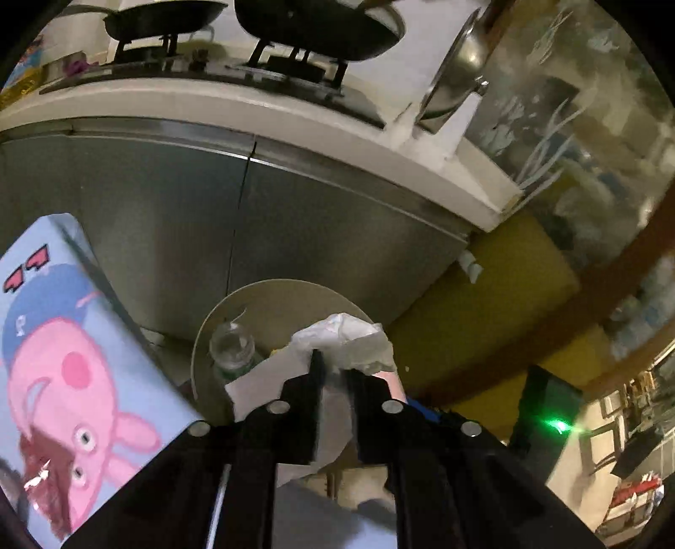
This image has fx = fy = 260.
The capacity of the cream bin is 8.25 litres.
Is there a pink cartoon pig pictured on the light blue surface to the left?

Yes, a pink cartoon pig is pictured there.

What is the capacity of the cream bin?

8.25 litres

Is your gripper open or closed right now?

The two black fingers are slightly apart, so it is partly open.

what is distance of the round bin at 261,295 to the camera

Around 286 millimeters.

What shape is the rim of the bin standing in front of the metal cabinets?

Round

